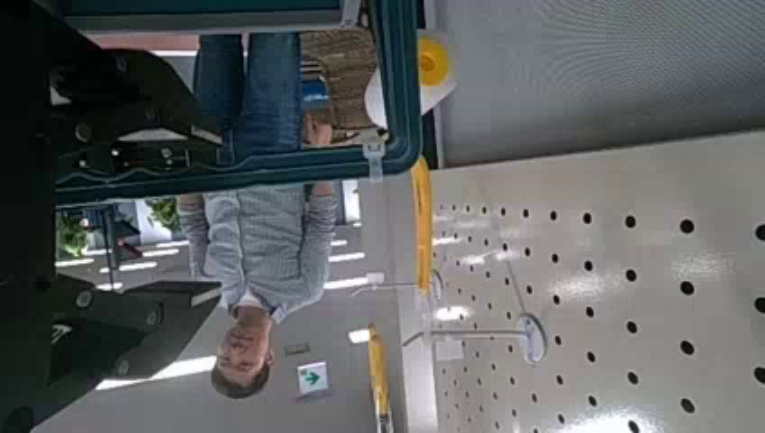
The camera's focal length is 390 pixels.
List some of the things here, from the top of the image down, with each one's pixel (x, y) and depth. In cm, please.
1. teal plastic basket: [394, 26], 13.6 cm
2. white and yellow roll: [435, 56], 21.3 cm
3. yellow plastic strip: [421, 179], 25.8 cm
4. yellow plastic strip: [376, 347], 42.8 cm
5. green exit sign: [313, 379], 312.5 cm

